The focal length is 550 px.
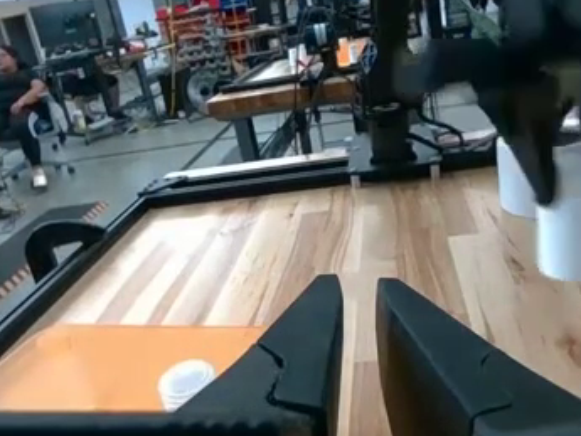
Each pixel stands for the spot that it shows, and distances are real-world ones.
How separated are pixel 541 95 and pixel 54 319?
1.675 feet

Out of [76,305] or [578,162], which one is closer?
[578,162]

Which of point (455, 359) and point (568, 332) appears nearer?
point (455, 359)

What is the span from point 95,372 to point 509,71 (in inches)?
13.43

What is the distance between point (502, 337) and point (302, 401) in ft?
1.228

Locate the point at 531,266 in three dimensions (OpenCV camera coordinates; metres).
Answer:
(0.215, 0.043, 0.476)

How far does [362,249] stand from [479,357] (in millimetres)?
518

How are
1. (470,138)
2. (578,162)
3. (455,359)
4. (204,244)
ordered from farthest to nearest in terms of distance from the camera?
(470,138) → (204,244) → (578,162) → (455,359)

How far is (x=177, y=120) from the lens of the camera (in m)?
5.150

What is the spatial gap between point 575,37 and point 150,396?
0.351 metres

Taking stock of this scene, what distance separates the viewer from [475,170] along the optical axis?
73.9 centimetres

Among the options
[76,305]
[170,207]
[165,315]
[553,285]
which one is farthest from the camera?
[170,207]

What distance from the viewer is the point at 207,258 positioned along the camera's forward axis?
653mm

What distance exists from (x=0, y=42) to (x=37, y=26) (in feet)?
1.154

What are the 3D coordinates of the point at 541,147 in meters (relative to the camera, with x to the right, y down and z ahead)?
(0.142, -0.040, 0.302)

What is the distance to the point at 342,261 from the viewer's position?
0.569m

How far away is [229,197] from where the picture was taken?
2.797 ft

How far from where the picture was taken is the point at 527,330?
39.7 cm

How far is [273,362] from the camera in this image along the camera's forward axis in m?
0.071

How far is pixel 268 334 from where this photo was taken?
0.081m

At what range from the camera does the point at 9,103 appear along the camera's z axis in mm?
4464

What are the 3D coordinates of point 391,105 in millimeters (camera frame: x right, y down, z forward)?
(138, -154, 735)

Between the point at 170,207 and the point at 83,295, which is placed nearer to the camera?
the point at 83,295
